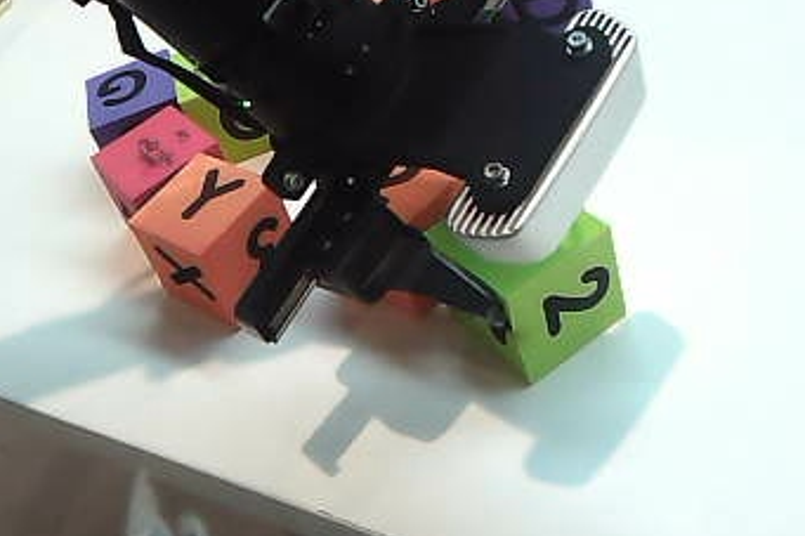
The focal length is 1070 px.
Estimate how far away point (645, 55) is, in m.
0.537
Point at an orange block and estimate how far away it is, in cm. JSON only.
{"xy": [206, 230], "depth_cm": 46.4}
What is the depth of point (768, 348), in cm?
39.1
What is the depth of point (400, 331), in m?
0.452
